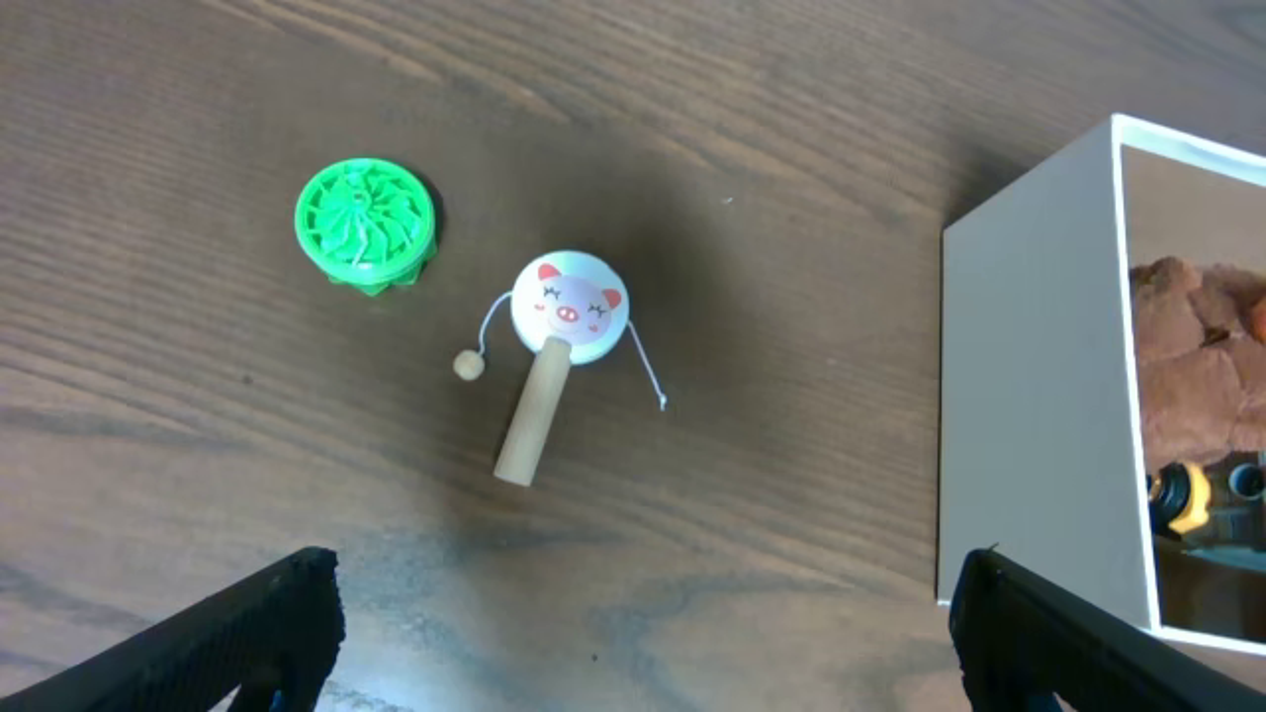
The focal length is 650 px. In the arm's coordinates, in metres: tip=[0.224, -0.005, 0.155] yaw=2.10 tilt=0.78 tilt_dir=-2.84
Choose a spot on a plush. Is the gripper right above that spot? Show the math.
Plush: pixel (1197, 305)
Where the gripper would land: (541, 564)
Error right in the image ~ 0.252 m
Error up in the image ~ 0.103 m
Image right, in the arm's axes = (cos(yaw), sin(yaw)) = (cos(2.10), sin(2.10)) = (-0.505, 0.863)
Image up, in the arm's axes = (-sin(yaw), cos(yaw)) = (-0.863, -0.505)
Move = error right * image right + error up * image up = 0.252 * (-0.505, 0.863) + 0.103 * (-0.863, -0.505) = (-0.216, 0.165) m
New position = tip + move = (0.224, -0.005) + (-0.216, 0.165) = (0.008, 0.160) m
Length of the move = sqrt((-0.216)**2 + 0.165**2) = 0.272 m
Lined up (within 0.02 m)? 0.272 >= 0.02, so no
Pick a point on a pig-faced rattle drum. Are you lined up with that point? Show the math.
Pig-faced rattle drum: pixel (568, 297)
Where the gripper would land: (541, 564)
Error right in the image ~ 0.005 m
Error up in the image ~ 0.107 m
Image right, in the arm's axes = (cos(yaw), sin(yaw)) = (cos(2.10), sin(2.10)) = (-0.505, 0.863)
Image up, in the arm's axes = (-sin(yaw), cos(yaw)) = (-0.863, -0.505)
Move = error right * image right + error up * image up = 0.005 * (-0.505, 0.863) + 0.107 * (-0.863, -0.505) = (-0.095, -0.050) m
New position = tip + move = (0.224, -0.005) + (-0.095, -0.050) = (0.129, -0.055) m
Length of the move = sqrt((-0.095)**2 + (-0.050)**2) = 0.107 m
Lined up (within 0.02 m)? 0.107 >= 0.02, so no
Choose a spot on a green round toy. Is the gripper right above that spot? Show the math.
Green round toy: pixel (362, 210)
Where the gripper would land: (541, 564)
Error right in the image ~ -0.078 m
Error up in the image ~ 0.129 m
Image right, in the arm's axes = (cos(yaw), sin(yaw)) = (cos(2.10), sin(2.10)) = (-0.505, 0.863)
Image up, in the arm's axes = (-sin(yaw), cos(yaw)) = (-0.863, -0.505)
Move = error right * image right + error up * image up = -0.078 * (-0.505, 0.863) + 0.129 * (-0.863, -0.505) = (-0.072, -0.132) m
New position = tip + move = (0.224, -0.005) + (-0.072, -0.132) = (0.152, -0.137) m
Length of the move = sqrt((-0.072)**2 + (-0.132)**2) = 0.150 m
Lined up (within 0.02 m)? 0.150 >= 0.02, so no
